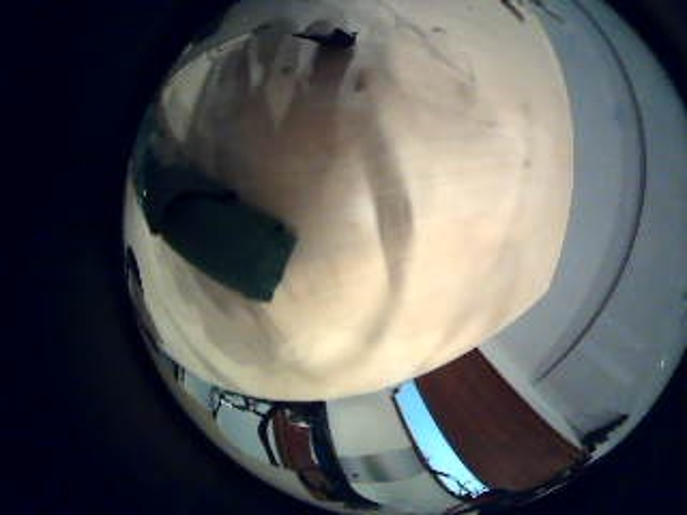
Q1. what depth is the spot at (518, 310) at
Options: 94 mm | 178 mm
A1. 178 mm

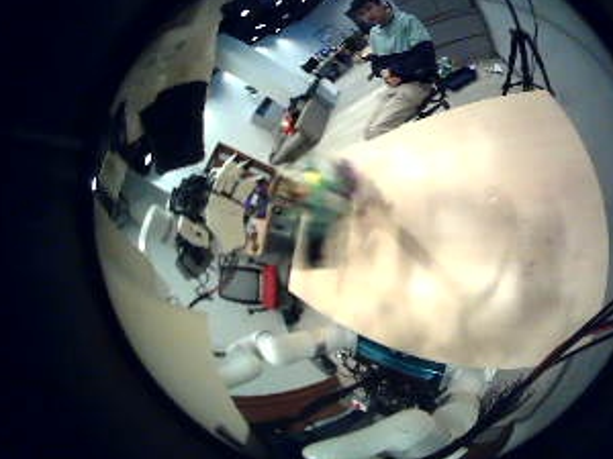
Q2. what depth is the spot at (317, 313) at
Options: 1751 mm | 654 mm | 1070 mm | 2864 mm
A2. 1751 mm

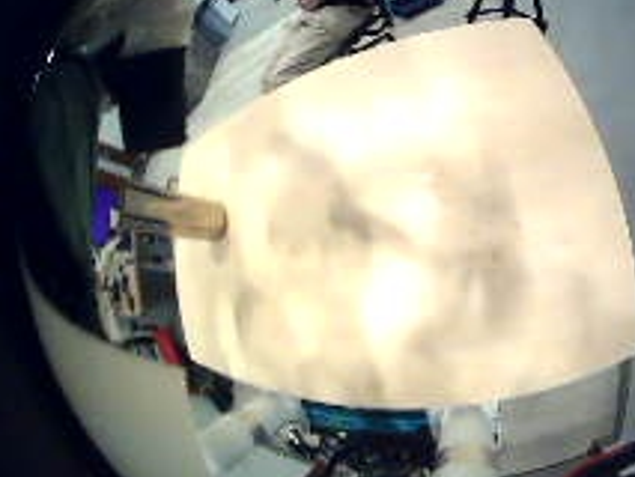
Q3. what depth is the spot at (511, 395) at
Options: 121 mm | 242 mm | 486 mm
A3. 242 mm

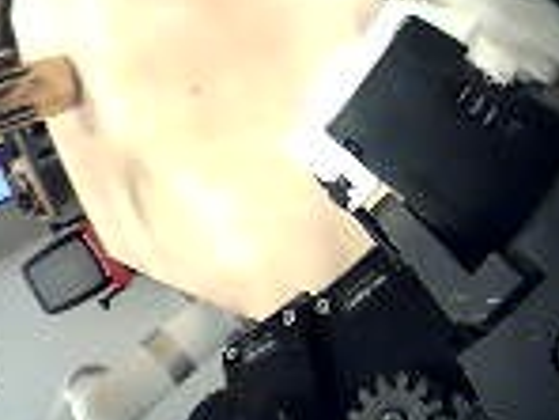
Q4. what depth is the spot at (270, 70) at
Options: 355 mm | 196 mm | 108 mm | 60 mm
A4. 196 mm

